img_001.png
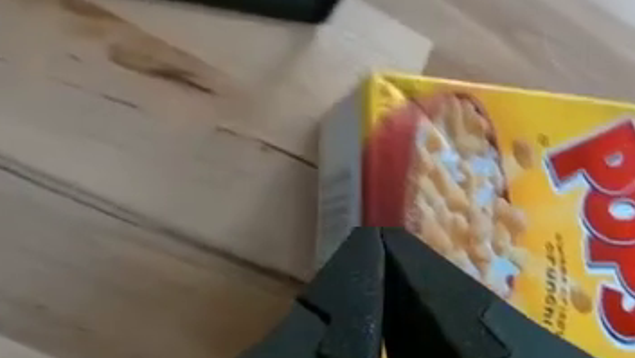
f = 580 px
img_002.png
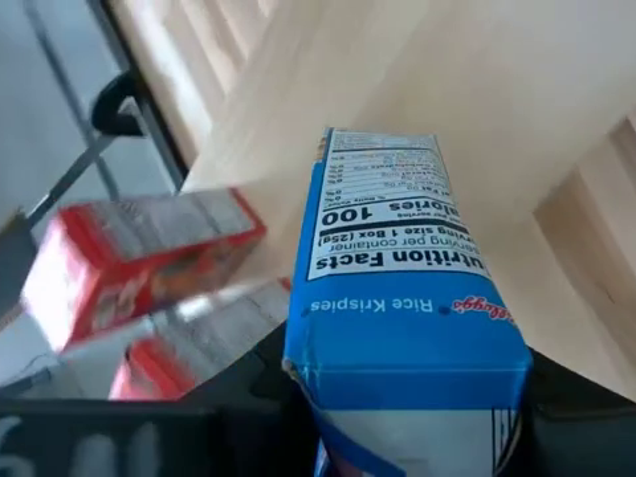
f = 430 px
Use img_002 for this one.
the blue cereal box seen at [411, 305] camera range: 70 mm
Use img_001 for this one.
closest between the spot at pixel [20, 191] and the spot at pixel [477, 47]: The spot at pixel [20, 191]
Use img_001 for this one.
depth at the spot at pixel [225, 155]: 167 mm
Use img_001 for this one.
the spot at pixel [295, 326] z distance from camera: 69 mm
